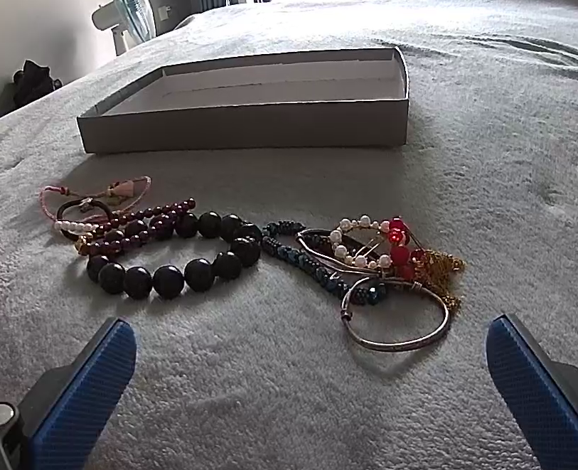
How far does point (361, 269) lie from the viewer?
0.204m

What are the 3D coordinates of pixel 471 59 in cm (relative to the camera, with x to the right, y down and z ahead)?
(23.2, -22.1, 48.9)

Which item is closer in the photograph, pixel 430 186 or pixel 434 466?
pixel 434 466

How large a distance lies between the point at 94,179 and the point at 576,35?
79.4 centimetres

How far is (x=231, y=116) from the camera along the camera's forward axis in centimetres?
32.7

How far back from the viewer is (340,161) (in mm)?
308

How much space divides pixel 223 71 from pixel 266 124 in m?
0.213

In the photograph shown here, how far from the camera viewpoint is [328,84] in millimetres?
463

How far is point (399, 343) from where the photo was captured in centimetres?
16.9

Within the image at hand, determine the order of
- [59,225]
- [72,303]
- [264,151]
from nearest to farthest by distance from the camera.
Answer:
1. [72,303]
2. [59,225]
3. [264,151]

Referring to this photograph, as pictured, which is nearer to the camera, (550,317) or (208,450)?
(208,450)

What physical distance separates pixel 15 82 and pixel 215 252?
1710 millimetres

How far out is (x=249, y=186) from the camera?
0.955ft

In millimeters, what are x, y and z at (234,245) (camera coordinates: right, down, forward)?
(-26, 5, 213)

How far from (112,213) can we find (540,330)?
25.5cm

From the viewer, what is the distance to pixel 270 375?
0.150 m

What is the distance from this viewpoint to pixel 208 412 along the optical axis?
0.137m

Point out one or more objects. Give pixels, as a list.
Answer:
- silver bangle (398,321)
